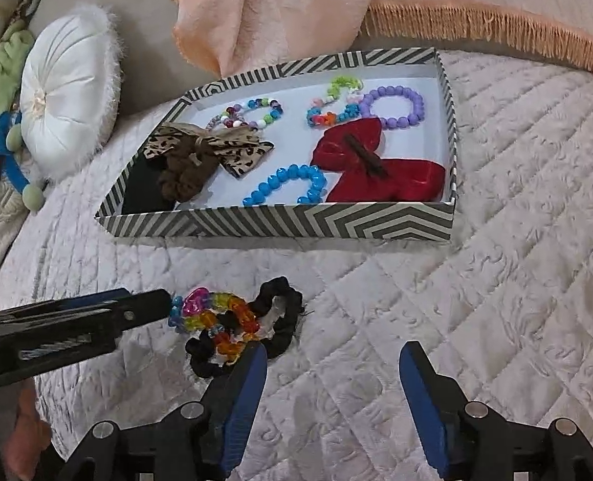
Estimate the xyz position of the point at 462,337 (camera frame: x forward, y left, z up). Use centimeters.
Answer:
(14.1, -8.5, -4.9)

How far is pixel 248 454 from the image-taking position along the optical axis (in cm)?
13.8

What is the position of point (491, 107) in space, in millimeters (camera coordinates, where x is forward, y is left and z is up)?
(235, -177, 130)

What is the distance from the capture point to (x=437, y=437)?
0.06m

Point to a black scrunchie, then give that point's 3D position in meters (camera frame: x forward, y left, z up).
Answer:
(273,315), at (0.182, 0.014, -0.044)

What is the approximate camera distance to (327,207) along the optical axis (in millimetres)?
176

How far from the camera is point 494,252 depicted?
161mm

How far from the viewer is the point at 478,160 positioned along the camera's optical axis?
205 millimetres

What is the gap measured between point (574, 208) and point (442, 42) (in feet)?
0.94

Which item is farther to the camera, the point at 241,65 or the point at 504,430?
the point at 241,65

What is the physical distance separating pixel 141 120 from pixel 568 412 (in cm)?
70.2

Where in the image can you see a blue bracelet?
(286, 185)

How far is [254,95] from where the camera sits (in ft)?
1.23

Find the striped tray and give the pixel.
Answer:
[285, 221]

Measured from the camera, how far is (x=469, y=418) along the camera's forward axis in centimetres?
6.3

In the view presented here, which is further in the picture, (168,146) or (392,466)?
(168,146)

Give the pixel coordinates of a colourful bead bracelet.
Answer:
[218,321]

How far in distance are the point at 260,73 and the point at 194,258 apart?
246 mm

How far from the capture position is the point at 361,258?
190mm

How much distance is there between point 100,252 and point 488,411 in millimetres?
369

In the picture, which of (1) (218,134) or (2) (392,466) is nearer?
(2) (392,466)
